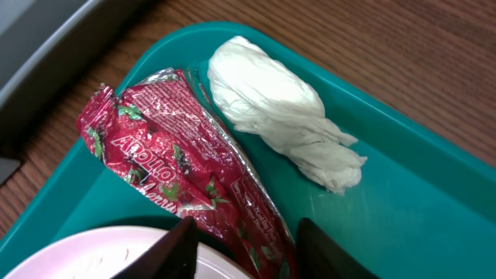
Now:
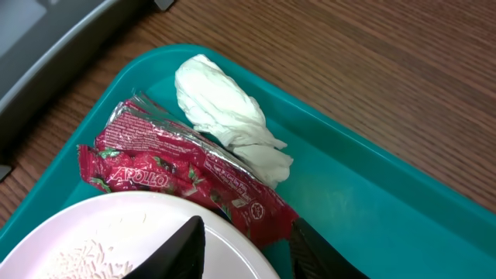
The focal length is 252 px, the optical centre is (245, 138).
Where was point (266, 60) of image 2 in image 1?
[316, 44]
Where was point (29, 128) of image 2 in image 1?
[41, 118]
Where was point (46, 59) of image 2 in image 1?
[58, 36]
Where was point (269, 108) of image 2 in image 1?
[323, 101]
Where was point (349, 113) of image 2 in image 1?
[421, 110]
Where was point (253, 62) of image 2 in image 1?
[301, 46]
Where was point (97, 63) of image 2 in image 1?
[117, 46]
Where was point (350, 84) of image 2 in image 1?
[422, 74]
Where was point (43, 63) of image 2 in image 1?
[56, 40]
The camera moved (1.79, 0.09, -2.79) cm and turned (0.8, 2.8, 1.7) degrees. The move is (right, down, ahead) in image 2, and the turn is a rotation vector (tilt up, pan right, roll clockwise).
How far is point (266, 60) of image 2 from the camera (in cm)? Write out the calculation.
In image 1: (316, 44)
Lens distortion: small
Corrected for the turn = (316, 44) rotated by (-0.8, -2.8, -1.7) degrees = (300, 47)
Disparity in x = 300 − 266 = 34 px
Pixels from centre = 300 − 245 = 55 px
Depth = (focal length × move right − pixels from centre × move ahead) ÷ disparity = (252 × 1.79 − 55 × (-2.79)) ÷ 34 = (451.08 − (-153.45)) ÷ 34 = 604.53 ÷ 34 = 17.8 cm
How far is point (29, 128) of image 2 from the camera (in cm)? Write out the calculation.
In image 1: (41, 118)
Lens distortion: small
Corrected for the turn = (41, 118) rotated by (-0.8, -2.8, -1.7) degrees = (19, 127)
Disparity in x = 19 − 29 = -10 px
Pixels from centre = 19 − 245 = -226 px
Depth = (focal length × move right − pixels from centre × move ahead) ÷ disparity = (252 × 1.79 − (-226) × (-2.79)) ÷ (-10) = (451.08 − 630.54) ÷ (-10) = -179.46 ÷ (-10) = 17.9 cm
